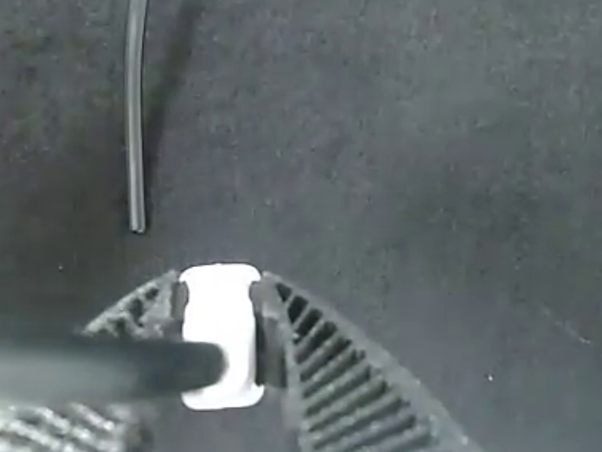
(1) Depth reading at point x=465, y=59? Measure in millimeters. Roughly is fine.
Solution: The camera is separated from point x=465, y=59 by 214 mm.
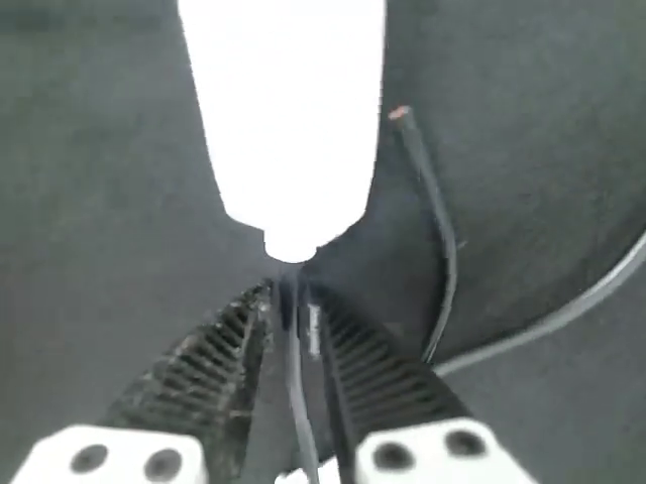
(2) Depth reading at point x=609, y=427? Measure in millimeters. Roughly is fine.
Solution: The camera is separated from point x=609, y=427 by 167 mm.
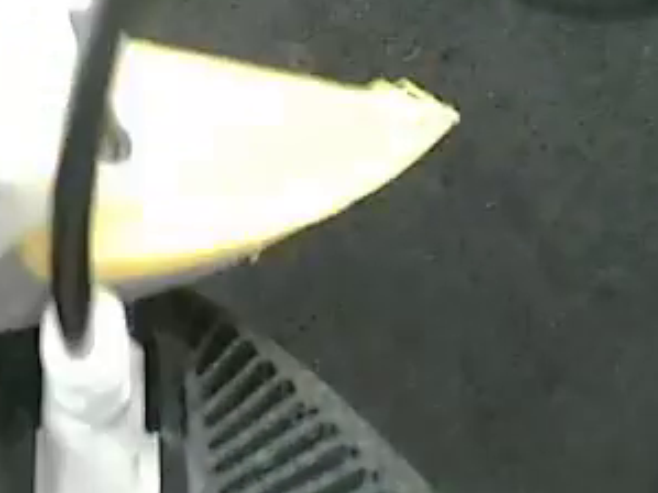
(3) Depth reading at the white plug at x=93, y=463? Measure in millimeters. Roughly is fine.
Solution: The camera is separated from the white plug at x=93, y=463 by 113 mm.
